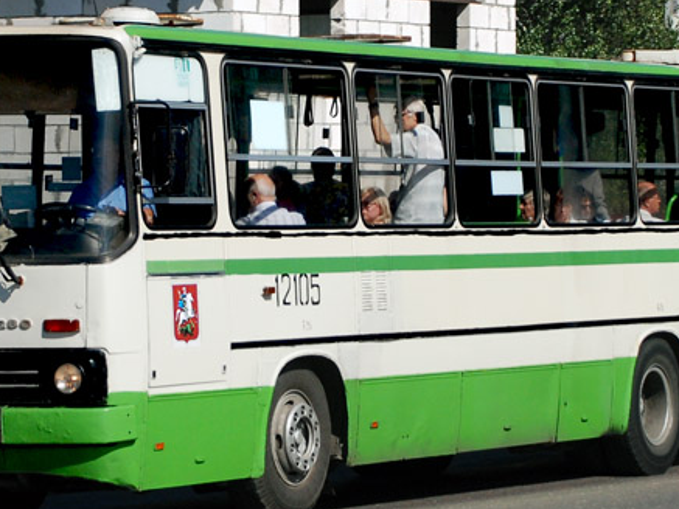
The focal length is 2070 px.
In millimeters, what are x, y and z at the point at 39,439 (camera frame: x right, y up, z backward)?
(-1579, -977, -10983)

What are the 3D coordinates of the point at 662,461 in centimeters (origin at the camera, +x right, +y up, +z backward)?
(242, -155, -1553)

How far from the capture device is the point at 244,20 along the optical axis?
75.1ft

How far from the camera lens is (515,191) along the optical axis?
46.7 ft

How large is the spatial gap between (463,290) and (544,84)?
184cm

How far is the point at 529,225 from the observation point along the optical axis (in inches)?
562

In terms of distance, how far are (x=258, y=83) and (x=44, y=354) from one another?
7.21ft

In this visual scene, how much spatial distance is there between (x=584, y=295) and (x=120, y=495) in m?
3.57

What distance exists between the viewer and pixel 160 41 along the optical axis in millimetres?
11498

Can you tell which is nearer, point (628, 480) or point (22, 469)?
point (22, 469)

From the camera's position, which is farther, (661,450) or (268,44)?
(661,450)

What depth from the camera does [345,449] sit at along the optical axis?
12.8 metres

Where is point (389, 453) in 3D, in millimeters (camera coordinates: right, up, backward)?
(313, -1253, -13066)

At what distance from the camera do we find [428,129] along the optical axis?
1351cm

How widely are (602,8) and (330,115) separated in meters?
27.7

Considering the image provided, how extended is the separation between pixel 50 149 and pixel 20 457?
5.47 feet

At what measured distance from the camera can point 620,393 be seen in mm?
15125

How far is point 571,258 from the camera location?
1466 cm

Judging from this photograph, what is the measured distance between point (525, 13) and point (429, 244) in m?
27.5

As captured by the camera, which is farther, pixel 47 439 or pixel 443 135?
pixel 443 135

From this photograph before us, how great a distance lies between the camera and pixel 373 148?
514 inches
